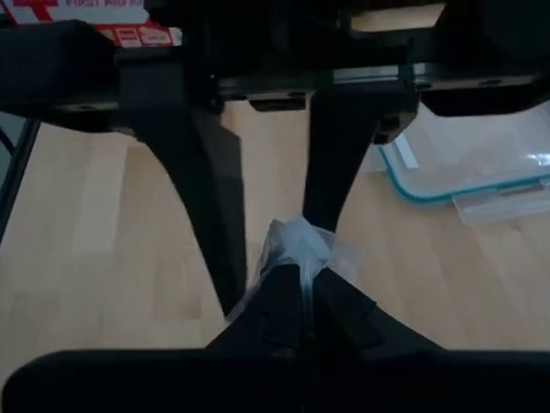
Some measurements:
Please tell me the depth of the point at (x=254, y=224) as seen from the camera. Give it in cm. ~36.7 cm
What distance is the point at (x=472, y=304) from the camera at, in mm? ~315 mm
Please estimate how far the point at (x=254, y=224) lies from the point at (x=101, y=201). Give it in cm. ~16.7 cm
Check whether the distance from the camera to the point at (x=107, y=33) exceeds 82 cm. no
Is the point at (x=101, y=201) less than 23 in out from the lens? yes
